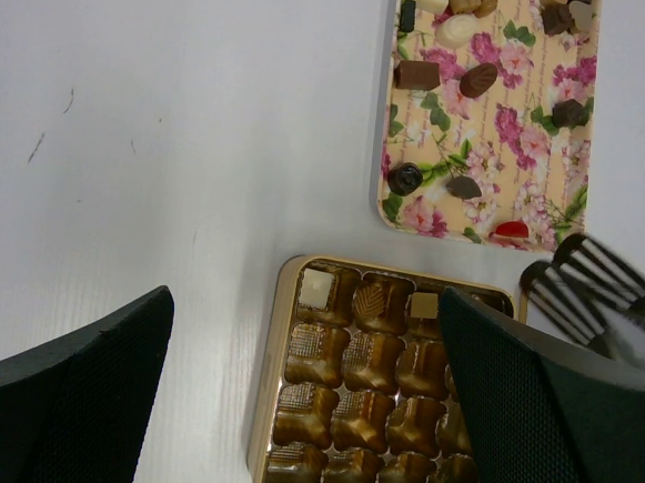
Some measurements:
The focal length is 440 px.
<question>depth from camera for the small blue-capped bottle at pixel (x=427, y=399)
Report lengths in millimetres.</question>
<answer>small blue-capped bottle not found</answer>
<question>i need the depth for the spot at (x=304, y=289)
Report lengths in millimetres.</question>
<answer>about 323 millimetres</answer>
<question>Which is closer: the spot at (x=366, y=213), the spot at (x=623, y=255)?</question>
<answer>the spot at (x=366, y=213)</answer>
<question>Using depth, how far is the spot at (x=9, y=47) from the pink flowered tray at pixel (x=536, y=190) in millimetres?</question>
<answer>about 445 millimetres</answer>
